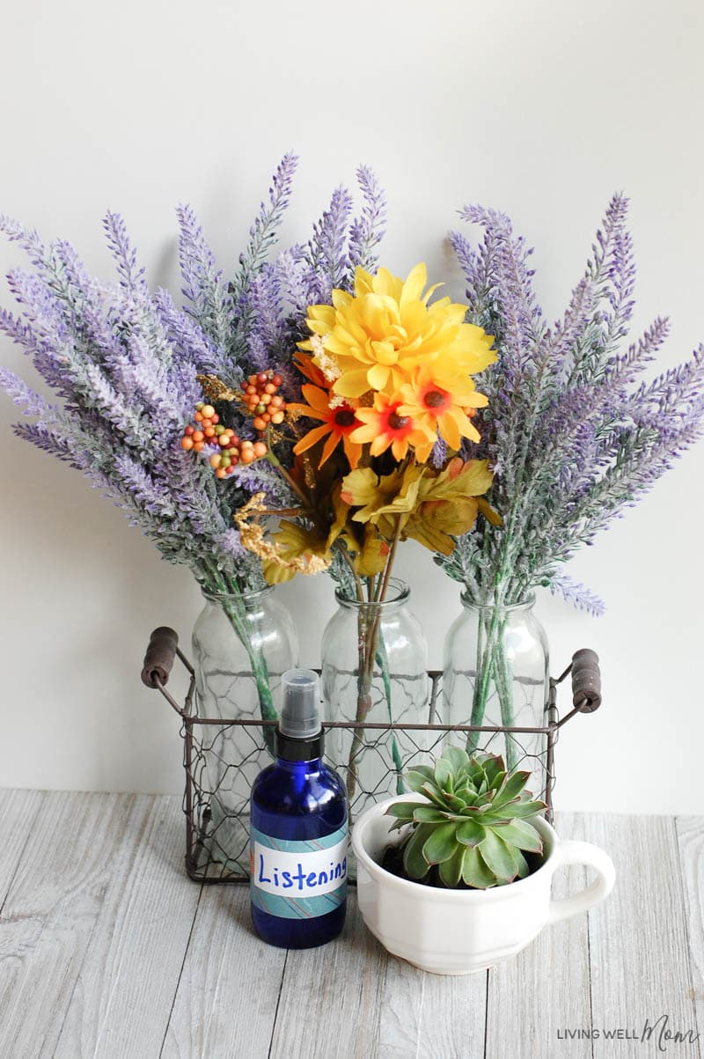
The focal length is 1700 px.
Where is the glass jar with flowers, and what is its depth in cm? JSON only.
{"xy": [378, 498], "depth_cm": 82.9}
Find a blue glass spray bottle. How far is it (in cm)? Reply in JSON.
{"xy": [298, 828], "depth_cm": 85.4}
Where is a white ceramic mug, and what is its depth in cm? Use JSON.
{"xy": [465, 911], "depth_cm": 82.3}
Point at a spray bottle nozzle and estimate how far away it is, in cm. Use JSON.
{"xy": [300, 704], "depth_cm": 83.9}
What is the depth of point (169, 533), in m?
0.871
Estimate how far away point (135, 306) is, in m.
0.820
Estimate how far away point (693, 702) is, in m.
0.976
